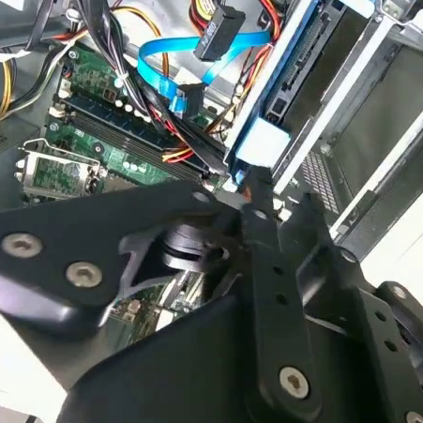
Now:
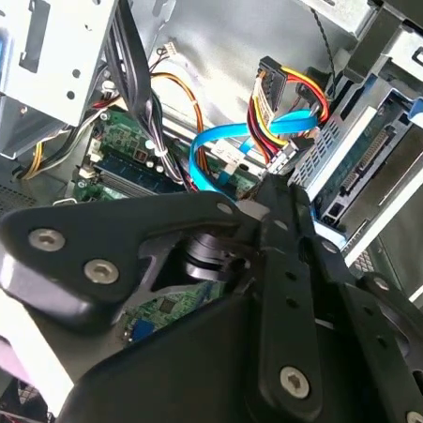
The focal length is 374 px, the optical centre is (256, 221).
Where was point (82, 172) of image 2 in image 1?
[51, 110]
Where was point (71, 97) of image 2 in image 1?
out of view
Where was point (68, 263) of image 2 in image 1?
on the gripper
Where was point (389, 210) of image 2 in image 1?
[330, 105]
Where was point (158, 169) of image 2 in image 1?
[127, 108]
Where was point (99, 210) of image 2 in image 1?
on the gripper
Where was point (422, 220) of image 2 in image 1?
[378, 144]
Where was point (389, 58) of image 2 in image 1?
out of view
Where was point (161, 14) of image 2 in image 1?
out of view
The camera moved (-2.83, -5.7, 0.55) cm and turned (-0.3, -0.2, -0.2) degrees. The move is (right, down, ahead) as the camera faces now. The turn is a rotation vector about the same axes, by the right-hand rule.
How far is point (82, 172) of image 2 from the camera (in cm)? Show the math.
In image 1: (51, 110)
Lens distortion: small
With the camera's turn undone = (51, 110) rotated by (0.3, 0.2, 0.2) degrees = (53, 107)
Disparity in y = 107 − 172 = -65 px
Pixels from centre = 107 − 221 = -114 px
Depth = (focal length × move down − pixels from centre × move ahead) ÷ disparity = (374 × (-5.7) − (-114) × 0.55) ÷ (-65) = (-2131.8 − (-62.7)) ÷ (-65) = -2069.1 ÷ (-65) = 31.8 cm
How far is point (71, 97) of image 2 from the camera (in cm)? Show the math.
In image 1: out of view, so can't triangulate
Depth by eye ≈ 15.9 cm
